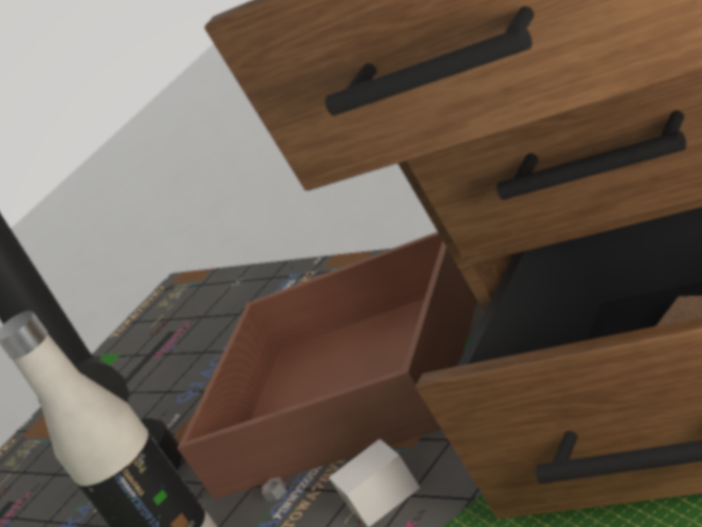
**How much distance separates the camera from the block located at <374, 482> (cm)? A rough figure will do. Don't use digits.**
one hundred one centimetres

**How much distance separates the camera from the bottle located at <118, 463> (cm)? A rough figure will do. Don't use digits.**
one hundred centimetres

**How much distance separates the camera from pixel <493, 404> (cm)? A rough figure will do. Don't use digits.**
eighty-seven centimetres

**How much distance separates the camera from pixel <447, 171> (cm)? A rough figure will do. Don't use digits.**
ninety-two centimetres

**How much distance separates the camera from pixel <492, 156> (cm)? A rough figure will do. Don't use digits.**
ninety centimetres

**How much distance separates the camera from pixel <556, 334> (cm)? A rough figure will do. Don't use digits.**
one hundred one centimetres

**Depth to pixel <580, 482>, please. In cm, please. A rough figure will do. Don't use digits.**
eighty-eight centimetres

**I'm trying to tell which is farther from the camera, pixel <156, 408> or pixel <581, 428>.**
pixel <156, 408>

